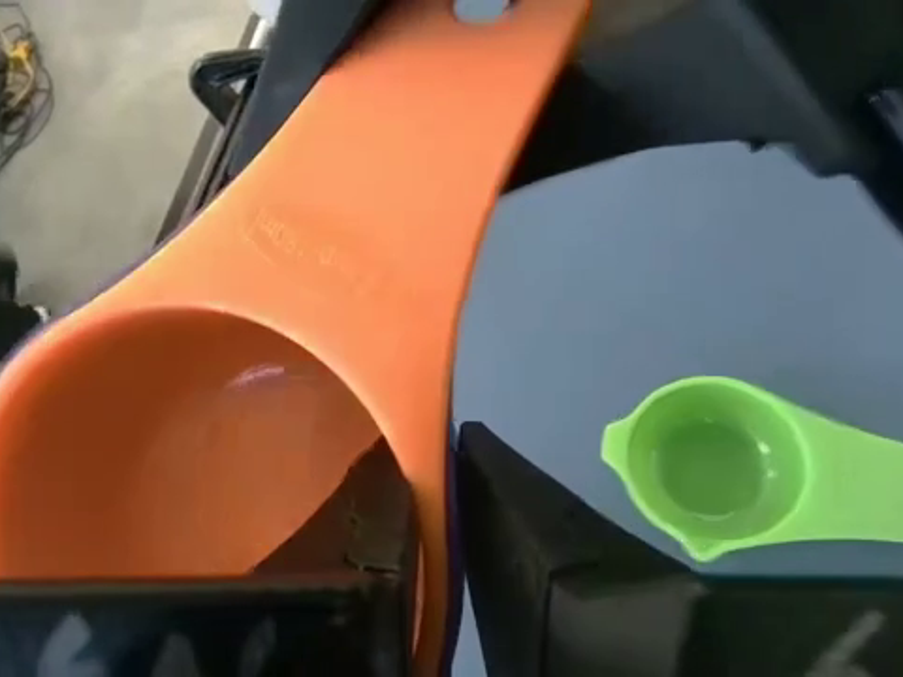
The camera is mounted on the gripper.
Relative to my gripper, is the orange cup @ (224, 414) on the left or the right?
Left.

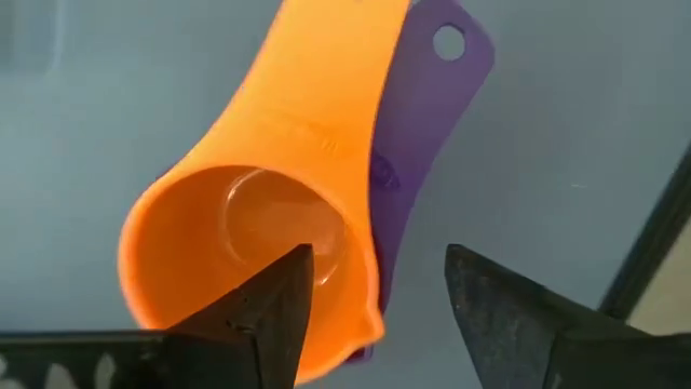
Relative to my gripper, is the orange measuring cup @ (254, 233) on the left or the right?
Left.

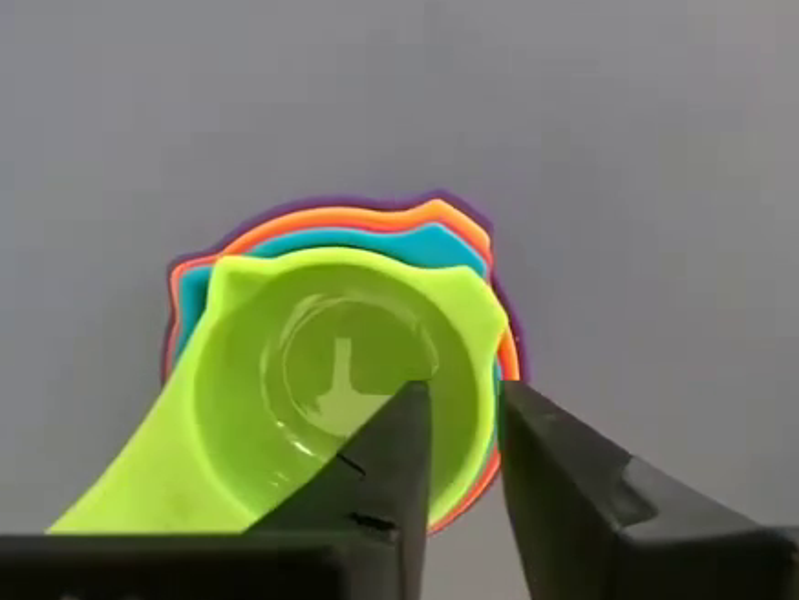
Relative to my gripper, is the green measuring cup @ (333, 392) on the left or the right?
Left.

